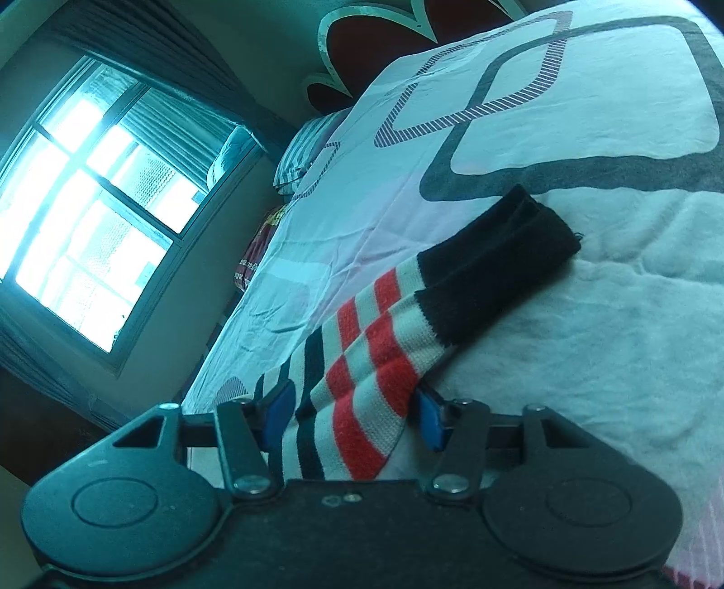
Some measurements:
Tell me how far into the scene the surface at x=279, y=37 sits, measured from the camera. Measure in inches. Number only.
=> 54.3
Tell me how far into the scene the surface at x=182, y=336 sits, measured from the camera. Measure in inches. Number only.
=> 69.7
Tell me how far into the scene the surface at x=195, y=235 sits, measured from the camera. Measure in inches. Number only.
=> 69.4
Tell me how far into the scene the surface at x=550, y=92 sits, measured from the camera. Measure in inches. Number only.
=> 7.4
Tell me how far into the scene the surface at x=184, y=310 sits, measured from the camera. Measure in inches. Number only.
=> 69.6
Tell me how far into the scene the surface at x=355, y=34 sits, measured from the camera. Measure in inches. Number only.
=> 44.3
